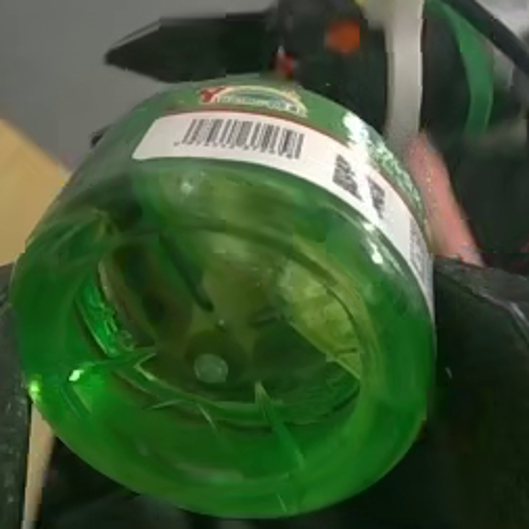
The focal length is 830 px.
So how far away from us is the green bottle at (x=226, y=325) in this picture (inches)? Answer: 3.5 inches
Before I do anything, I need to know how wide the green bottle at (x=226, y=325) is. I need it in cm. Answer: 4.4 centimeters
